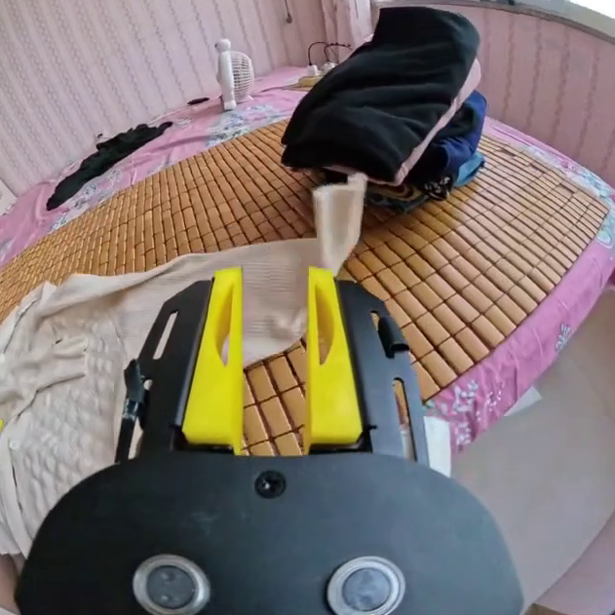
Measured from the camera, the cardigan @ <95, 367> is 0.308 m away.
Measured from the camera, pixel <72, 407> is 0.280 m away.
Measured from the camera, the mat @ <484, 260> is 0.336 m away.
